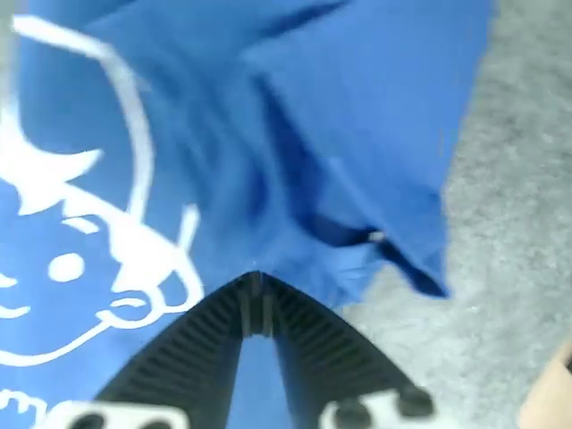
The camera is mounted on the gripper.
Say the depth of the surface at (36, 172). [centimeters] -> 13.9 cm, roughly.
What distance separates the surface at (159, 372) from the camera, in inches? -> Roughly 3.5 in.
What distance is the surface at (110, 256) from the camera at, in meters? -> Somewhere near 0.159 m.
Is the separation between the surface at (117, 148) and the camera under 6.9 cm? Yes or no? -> No
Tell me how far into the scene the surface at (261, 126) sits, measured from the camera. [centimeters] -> The surface at (261, 126) sits about 13.5 cm away.
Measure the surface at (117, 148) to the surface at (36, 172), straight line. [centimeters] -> The distance is about 2.9 cm.
